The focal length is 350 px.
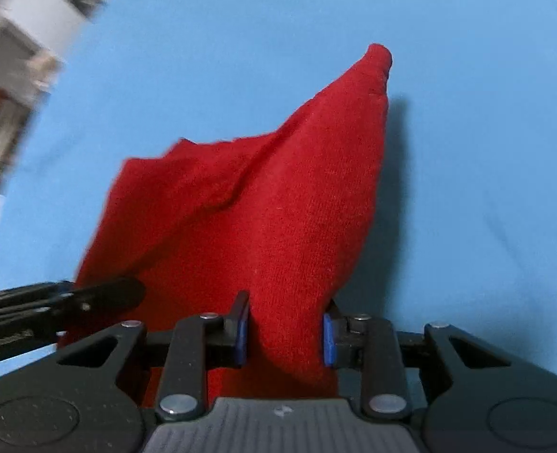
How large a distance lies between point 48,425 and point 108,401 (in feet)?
0.043

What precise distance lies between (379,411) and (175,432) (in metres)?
0.036

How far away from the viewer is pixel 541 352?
0.156 metres

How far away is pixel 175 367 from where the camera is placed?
0.073 m

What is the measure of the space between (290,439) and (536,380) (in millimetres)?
53

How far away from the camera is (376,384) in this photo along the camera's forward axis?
65 mm

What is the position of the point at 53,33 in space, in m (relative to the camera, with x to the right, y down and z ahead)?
(-0.684, -0.585, 0.796)

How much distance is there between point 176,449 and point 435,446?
42 millimetres

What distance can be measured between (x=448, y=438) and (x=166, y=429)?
1.89 inches

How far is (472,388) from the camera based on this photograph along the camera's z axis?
0.058m

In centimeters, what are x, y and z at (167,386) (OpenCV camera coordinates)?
(-2.3, 3.3, 6.5)

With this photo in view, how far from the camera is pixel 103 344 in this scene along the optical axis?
8.2 cm

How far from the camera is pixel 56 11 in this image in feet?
2.634

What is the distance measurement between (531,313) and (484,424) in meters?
0.166

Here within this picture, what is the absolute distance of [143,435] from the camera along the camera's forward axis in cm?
5.0

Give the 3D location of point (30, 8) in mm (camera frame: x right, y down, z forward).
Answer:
(-745, -654, 714)

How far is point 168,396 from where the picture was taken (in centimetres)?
6.1

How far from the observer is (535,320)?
0.165 metres
